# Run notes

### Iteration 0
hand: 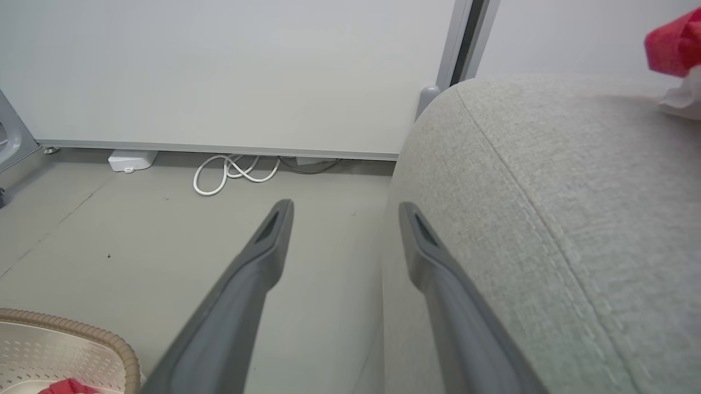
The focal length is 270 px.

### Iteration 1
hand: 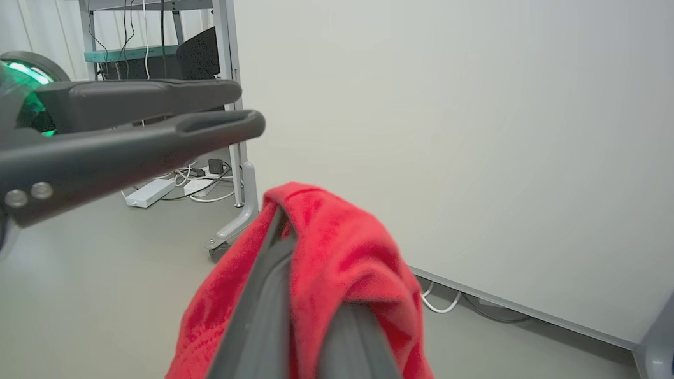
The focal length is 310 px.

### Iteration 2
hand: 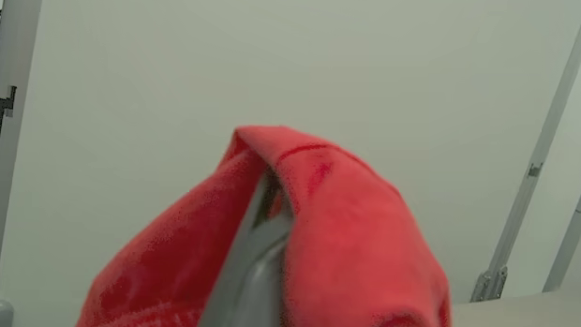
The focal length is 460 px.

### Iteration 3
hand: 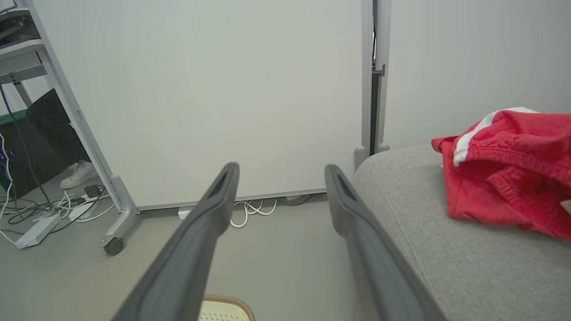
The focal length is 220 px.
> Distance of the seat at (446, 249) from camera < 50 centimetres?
yes
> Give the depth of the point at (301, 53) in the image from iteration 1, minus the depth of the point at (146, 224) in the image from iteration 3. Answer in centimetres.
-25.0 centimetres
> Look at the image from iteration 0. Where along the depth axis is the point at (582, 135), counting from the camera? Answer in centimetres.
14.4 centimetres
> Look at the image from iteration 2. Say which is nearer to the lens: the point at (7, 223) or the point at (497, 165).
the point at (7, 223)
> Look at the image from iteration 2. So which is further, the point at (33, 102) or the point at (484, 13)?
the point at (484, 13)
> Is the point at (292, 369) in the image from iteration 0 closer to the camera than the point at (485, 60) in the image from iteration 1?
yes
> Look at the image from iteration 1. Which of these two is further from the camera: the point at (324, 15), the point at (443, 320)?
the point at (443, 320)
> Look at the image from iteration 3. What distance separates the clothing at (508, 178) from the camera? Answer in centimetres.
22.7 centimetres
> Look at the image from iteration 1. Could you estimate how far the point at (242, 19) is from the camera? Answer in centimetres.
72.7 centimetres
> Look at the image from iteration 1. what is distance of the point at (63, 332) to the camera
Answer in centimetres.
64.1 centimetres
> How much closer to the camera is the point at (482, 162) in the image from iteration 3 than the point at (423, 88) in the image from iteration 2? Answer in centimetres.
55.1 centimetres
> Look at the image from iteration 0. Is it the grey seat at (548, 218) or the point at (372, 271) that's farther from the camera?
the point at (372, 271)
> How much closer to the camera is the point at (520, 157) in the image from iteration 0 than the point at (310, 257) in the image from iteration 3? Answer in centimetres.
53.2 centimetres
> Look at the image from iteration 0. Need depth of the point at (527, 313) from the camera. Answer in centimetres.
10.0 centimetres
